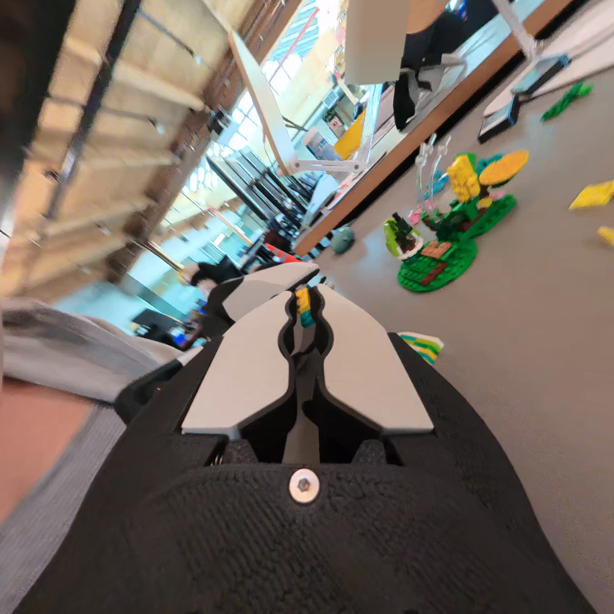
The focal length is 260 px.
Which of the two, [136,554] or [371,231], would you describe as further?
[371,231]

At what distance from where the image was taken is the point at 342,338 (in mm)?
92

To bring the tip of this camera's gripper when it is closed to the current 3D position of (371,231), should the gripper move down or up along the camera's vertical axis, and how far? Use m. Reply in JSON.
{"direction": "up", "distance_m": 0.120}

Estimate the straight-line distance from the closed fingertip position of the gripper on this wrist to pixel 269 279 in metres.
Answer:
0.029

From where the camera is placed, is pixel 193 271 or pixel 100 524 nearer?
pixel 100 524

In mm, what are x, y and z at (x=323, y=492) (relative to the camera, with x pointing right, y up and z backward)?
(3, -35, -49)

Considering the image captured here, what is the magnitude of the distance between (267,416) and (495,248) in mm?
210

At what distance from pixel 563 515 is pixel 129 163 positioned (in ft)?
18.574

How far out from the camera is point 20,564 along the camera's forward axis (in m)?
0.161

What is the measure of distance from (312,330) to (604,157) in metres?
0.228

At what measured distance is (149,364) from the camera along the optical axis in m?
0.296

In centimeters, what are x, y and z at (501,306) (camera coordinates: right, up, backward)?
(11.9, 0.0, -15.7)

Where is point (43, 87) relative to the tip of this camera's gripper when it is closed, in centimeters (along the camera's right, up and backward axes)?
(-168.5, 139.5, -150.4)

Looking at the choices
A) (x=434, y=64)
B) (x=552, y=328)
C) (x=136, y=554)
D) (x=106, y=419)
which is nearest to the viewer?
(x=136, y=554)

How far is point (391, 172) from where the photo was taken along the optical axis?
0.541 metres

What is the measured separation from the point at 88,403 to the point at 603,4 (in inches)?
29.80

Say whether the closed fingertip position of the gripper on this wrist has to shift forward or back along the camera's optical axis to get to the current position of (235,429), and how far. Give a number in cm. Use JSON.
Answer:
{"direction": "back", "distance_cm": 8.1}

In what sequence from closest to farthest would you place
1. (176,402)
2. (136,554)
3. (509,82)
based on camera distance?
(136,554)
(176,402)
(509,82)

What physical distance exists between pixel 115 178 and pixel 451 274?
6149 millimetres

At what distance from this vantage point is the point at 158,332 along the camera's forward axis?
181.7cm

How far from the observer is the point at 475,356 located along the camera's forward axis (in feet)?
0.487

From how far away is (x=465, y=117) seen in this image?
0.462m

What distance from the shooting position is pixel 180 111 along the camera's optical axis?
16.042ft

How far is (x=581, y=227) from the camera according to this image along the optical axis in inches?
5.98

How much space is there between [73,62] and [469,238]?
440.5 cm

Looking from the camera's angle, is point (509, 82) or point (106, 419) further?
point (509, 82)

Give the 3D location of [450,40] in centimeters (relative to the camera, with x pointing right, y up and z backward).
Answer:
(65.4, 121.6, -117.4)
